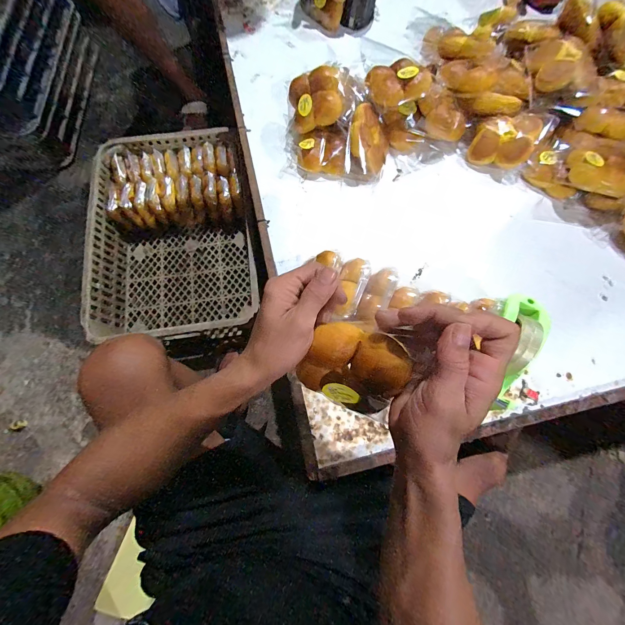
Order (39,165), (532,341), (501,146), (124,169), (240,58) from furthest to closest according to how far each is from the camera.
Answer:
(39,165)
(124,169)
(240,58)
(501,146)
(532,341)

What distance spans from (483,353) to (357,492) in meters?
0.335

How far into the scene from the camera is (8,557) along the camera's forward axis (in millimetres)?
206

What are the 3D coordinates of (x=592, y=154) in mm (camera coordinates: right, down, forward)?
(536, -302, 517)

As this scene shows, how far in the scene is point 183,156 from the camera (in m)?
0.787

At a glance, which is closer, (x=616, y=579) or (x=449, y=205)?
(x=449, y=205)

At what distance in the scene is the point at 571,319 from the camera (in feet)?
1.724

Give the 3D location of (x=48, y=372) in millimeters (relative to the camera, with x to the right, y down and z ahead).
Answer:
(-787, 179, 806)

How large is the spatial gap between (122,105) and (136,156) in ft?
1.182

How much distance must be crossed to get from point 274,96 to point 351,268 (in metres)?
0.498

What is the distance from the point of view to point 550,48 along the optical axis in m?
0.553

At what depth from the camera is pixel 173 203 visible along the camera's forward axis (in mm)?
762

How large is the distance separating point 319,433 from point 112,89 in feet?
4.050

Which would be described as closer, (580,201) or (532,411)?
(532,411)

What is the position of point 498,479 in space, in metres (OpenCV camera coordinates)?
(0.345, 0.310, 0.503)

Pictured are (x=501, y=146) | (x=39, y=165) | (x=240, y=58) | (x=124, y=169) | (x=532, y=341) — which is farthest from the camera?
(x=39, y=165)

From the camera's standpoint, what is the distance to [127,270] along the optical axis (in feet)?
2.628

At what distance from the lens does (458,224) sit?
557mm

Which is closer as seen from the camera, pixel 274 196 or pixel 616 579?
pixel 274 196

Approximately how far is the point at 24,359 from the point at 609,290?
1481 mm

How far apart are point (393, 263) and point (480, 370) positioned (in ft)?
1.239

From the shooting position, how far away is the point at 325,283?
0.228m

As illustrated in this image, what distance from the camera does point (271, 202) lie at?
1.826 ft
